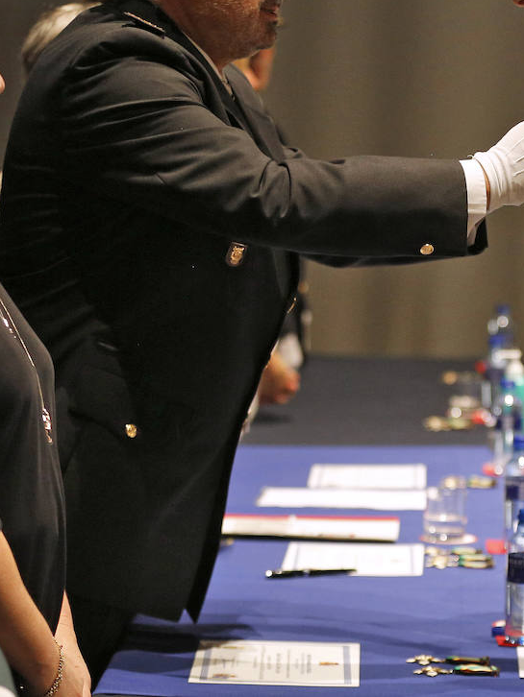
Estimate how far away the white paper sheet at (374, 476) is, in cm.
555.9
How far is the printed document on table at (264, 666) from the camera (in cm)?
425.0
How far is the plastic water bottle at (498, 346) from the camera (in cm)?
767.8
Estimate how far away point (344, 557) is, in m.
4.840
